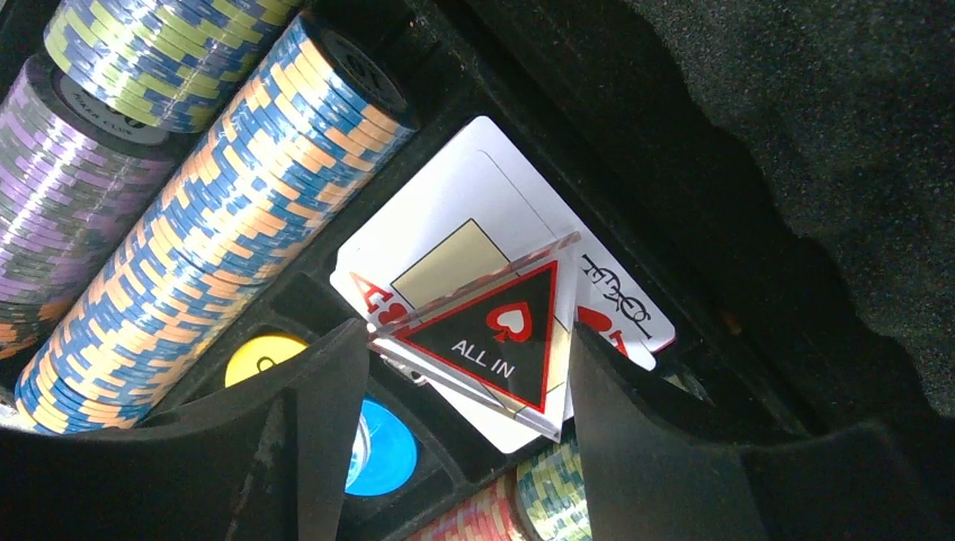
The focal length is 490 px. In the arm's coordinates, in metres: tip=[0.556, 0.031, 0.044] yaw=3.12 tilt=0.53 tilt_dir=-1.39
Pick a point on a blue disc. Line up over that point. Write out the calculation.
Blue disc: at (392, 450)
Going straight down, the gripper lands at: (468, 327)
Error right in the image ~ -0.034 m
Error up in the image ~ -0.065 m
Image right, in the arm's axes = (cos(yaw), sin(yaw)) = (cos(3.12), sin(3.12)) = (-1.000, 0.022)
Image up, in the arm's axes = (-sin(yaw), cos(yaw)) = (-0.022, -1.000)
Move = error right * image right + error up * image up = -0.034 * (-1.000, 0.022) + (-0.065) * (-0.022, -1.000) = (0.035, 0.064) m
Goal = tip + move = (0.556, 0.031) + (0.035, 0.064) = (0.591, 0.095) m
Length of the move = sqrt(0.035**2 + 0.064**2) = 0.073 m
Already lined up (within 0.02 m)? 0.073 >= 0.02, so no
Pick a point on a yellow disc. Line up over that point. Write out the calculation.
Yellow disc: at (267, 349)
Going straight down, the gripper lands at: (468, 327)
Error right in the image ~ -0.078 m
Error up in the image ~ -0.022 m
Image right, in the arm's axes = (cos(yaw), sin(yaw)) = (cos(3.12), sin(3.12)) = (-1.000, 0.022)
Image up, in the arm's axes = (-sin(yaw), cos(yaw)) = (-0.022, -1.000)
Move = error right * image right + error up * image up = -0.078 * (-1.000, 0.022) + (-0.022) * (-0.022, -1.000) = (0.078, 0.020) m
Goal = tip + move = (0.556, 0.031) + (0.078, 0.020) = (0.634, 0.051) m
Length of the move = sqrt(0.078**2 + 0.020**2) = 0.081 m
Already lined up (within 0.02 m)? 0.081 >= 0.02, so no
